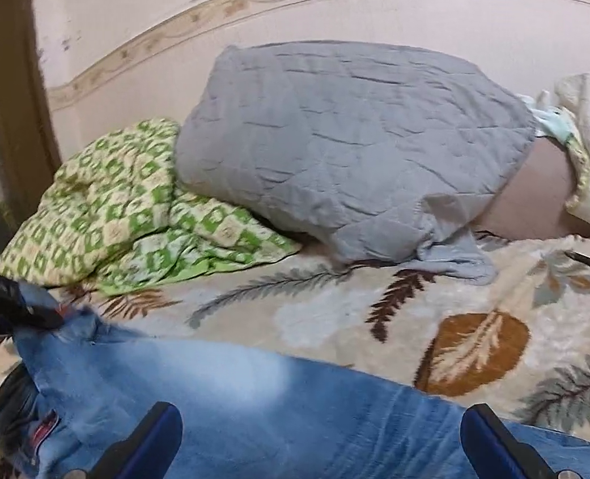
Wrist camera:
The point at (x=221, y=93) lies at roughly 63.8 cm from the camera.
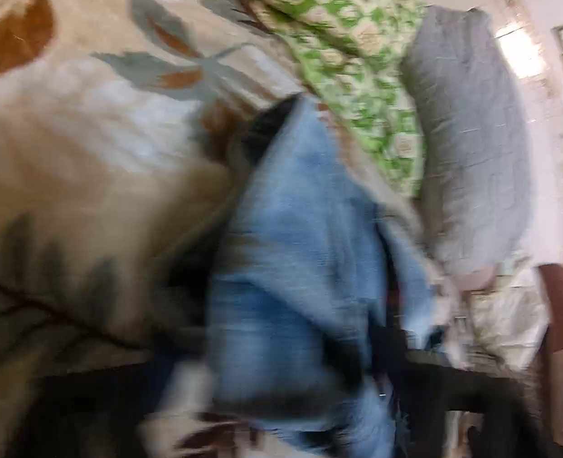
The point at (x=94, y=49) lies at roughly 9.9 cm from the camera.
